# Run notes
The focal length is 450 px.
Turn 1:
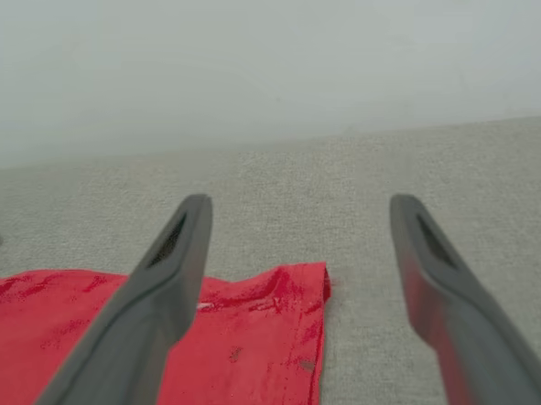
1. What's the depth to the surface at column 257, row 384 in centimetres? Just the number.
22.5
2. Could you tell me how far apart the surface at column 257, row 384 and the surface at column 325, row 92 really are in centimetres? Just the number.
43.0
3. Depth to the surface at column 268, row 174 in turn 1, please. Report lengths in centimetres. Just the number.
38.6
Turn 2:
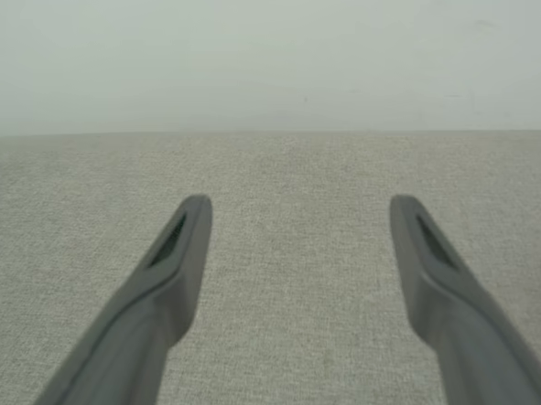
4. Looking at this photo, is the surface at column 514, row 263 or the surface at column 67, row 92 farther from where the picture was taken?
surface at column 67, row 92
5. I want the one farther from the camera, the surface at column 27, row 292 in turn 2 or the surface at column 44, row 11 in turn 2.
surface at column 44, row 11 in turn 2
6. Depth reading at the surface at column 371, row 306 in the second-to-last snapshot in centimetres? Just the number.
25.3
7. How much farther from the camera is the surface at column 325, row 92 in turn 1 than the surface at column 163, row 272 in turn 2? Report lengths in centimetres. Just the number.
49.5
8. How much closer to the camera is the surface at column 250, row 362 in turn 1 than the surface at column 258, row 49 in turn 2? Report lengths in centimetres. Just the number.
39.2
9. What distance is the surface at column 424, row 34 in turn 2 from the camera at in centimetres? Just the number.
57.4
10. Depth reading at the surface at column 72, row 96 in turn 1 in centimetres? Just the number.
64.1
